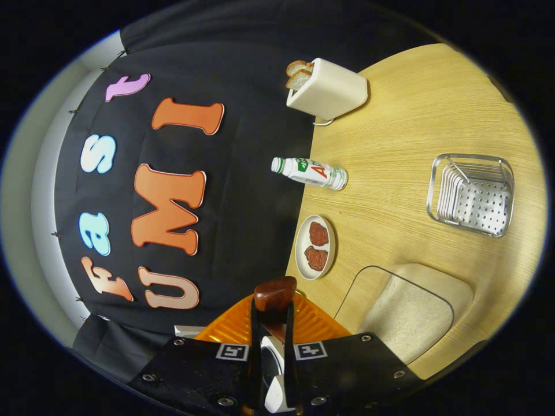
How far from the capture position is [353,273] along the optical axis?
38.2cm

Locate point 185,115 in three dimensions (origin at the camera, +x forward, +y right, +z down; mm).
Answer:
(594, -365, -426)

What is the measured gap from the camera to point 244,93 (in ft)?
2.075

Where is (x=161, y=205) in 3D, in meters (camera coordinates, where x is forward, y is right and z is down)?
(0.636, -0.460, -0.014)

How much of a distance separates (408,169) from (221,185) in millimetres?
616

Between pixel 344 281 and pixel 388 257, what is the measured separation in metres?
0.155

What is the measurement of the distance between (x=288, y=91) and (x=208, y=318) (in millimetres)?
1343

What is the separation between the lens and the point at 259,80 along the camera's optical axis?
2.066ft

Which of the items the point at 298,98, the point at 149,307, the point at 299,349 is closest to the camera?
the point at 299,349

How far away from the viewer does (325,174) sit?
0.429m

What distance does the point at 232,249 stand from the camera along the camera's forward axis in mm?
750

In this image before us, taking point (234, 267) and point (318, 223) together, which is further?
point (234, 267)

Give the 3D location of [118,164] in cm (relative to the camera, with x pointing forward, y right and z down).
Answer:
(55.4, -66.9, -21.4)

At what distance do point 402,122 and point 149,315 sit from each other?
135.8cm

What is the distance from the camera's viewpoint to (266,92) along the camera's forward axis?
2.148 ft

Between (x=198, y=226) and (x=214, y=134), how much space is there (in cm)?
41.5

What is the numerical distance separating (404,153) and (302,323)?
1.152 feet

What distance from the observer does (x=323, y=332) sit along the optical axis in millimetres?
81

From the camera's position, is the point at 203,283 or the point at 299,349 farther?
the point at 203,283

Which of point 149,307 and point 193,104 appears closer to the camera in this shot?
point 193,104

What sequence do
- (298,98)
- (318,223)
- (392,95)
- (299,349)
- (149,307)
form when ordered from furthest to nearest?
(149,307)
(318,223)
(298,98)
(392,95)
(299,349)

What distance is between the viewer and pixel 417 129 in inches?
9.37

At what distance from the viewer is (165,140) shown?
59.4cm
